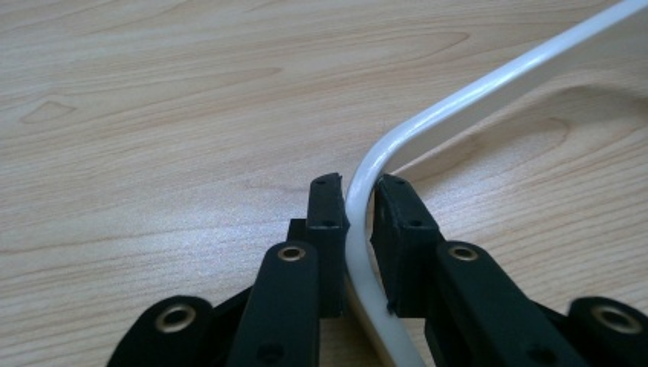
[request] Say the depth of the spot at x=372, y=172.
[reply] Around 100 millimetres
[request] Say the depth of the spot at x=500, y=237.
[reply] Around 119 millimetres
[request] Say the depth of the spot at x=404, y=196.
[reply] Around 88 millimetres
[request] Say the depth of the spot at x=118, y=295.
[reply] Around 108 millimetres
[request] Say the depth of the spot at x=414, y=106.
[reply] Around 147 millimetres
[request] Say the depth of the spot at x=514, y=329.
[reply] Around 51 millimetres
